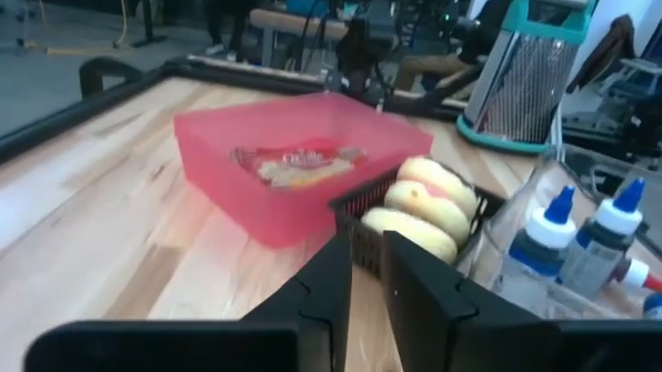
**I'm wondering how far the spot at pixel (x=43, y=111) is from the spot at pixel (x=286, y=4).
(A) 11ft (B) 34ft (C) 19ft (D) 6ft**
D

**Could you tell me how far apart the spot at pixel (x=0, y=317) and the spot at pixel (x=97, y=39) really are?
(A) 9ft (B) 17ft (C) 5ft**
B

**Between the spot at pixel (x=29, y=6) and the spot at pixel (x=43, y=111), what's closest to the camera?
(A) the spot at pixel (x=29, y=6) (B) the spot at pixel (x=43, y=111)**
B

**What's the camera depth reading for the spot at pixel (x=97, y=39)?
(A) 28ft (B) 14ft**
B

**How far away does the spot at pixel (x=286, y=4) sit from the point where this was shot?
(A) 3ft (B) 2ft (C) 7ft (D) 1ft**
C

